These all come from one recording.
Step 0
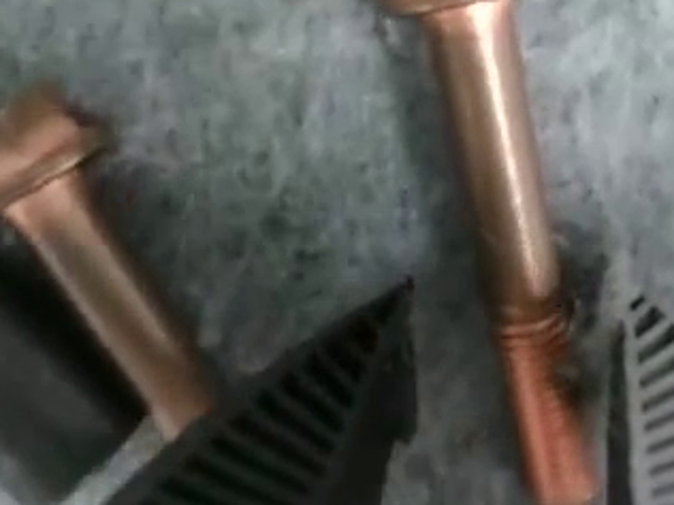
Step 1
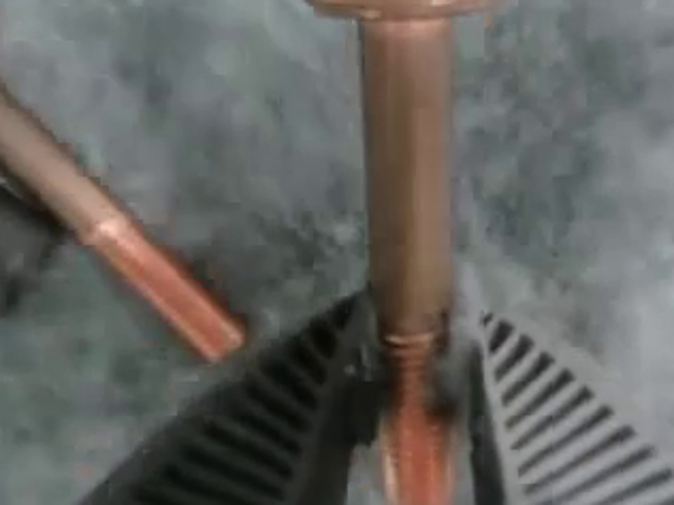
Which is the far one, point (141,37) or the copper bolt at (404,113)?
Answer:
Point (141,37)
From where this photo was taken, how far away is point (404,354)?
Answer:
4.8 in
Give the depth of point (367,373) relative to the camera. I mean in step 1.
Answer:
4.6 in
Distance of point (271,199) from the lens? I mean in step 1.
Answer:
6.6 in
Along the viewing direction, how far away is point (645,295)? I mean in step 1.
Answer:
6.3 in
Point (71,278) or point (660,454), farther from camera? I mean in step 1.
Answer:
Point (71,278)
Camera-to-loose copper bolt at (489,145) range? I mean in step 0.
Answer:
4.1 in
